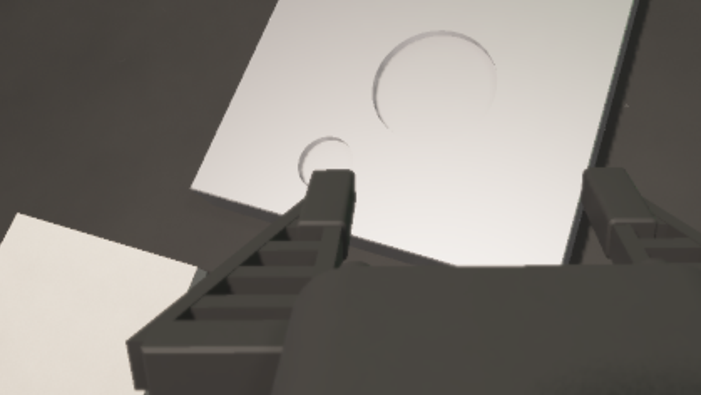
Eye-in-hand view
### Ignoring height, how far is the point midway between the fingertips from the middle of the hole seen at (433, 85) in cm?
8cm.

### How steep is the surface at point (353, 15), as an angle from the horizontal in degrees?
0 deg.

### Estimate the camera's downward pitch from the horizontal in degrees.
64 deg.

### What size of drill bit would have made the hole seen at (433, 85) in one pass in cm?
5cm.

